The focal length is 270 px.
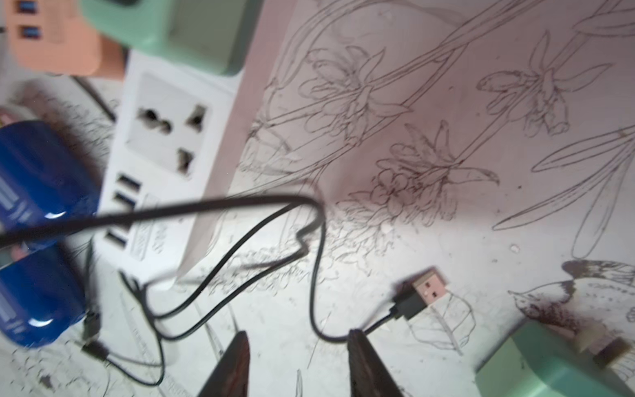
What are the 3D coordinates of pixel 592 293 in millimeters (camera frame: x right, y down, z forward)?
(130, 42, 143)

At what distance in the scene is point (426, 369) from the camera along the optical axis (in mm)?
167

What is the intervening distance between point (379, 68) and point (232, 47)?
0.068 metres

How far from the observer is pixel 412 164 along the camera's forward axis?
136 millimetres

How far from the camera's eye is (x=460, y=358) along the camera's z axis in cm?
16.1

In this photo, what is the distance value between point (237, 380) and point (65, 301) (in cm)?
17.0

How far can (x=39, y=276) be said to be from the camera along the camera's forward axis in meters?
0.159

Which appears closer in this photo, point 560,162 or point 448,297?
point 560,162

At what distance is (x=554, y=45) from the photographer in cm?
11.8

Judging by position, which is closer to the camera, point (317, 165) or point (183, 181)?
point (183, 181)

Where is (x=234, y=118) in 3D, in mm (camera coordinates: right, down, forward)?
(-36, -32, 115)

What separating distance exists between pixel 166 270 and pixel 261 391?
0.111m

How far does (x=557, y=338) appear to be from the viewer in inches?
5.58

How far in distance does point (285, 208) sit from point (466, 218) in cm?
9.1

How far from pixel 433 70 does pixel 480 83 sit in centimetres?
2.1

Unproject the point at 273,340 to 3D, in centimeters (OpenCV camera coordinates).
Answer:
(-2.9, 8.4, 17.6)

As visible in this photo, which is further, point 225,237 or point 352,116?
point 225,237

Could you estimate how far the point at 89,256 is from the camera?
6.95 inches

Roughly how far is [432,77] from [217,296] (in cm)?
16.5

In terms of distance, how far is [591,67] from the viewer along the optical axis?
4.66 inches

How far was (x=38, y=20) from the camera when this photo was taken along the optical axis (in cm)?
10.9
